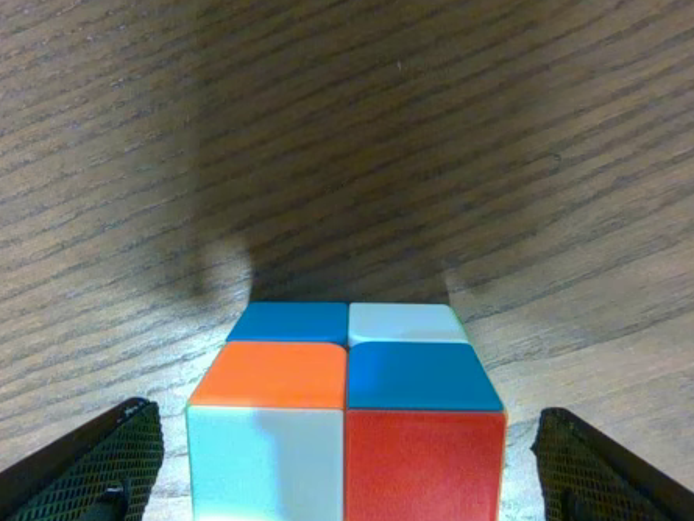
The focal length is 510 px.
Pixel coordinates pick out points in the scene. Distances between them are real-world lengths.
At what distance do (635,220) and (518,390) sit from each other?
0.050 metres

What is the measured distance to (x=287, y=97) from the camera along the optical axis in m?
0.114

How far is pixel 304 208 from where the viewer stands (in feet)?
0.392

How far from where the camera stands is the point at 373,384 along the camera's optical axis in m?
0.081

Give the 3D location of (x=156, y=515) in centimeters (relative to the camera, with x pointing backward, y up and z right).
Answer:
(-14.1, -7.1, -5.3)

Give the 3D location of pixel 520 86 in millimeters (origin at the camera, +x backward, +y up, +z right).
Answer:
(-112, 39, 38)

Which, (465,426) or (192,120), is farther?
(192,120)

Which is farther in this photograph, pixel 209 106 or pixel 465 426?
pixel 209 106

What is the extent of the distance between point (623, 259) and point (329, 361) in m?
0.078

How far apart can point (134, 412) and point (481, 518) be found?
60mm

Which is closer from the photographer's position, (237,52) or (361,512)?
(361,512)

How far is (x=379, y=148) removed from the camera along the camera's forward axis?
11.6cm

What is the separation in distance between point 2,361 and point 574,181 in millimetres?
150

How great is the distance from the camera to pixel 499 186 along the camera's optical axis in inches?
4.62

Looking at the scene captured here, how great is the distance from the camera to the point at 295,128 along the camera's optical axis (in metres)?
0.115

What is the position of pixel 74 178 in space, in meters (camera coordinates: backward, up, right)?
(-0.119, 0.019, -0.065)

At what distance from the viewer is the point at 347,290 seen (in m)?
0.124

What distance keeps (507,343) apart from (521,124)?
53mm

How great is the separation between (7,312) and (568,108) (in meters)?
0.145

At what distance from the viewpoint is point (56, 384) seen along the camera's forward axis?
13.2 centimetres

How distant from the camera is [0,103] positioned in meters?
0.116
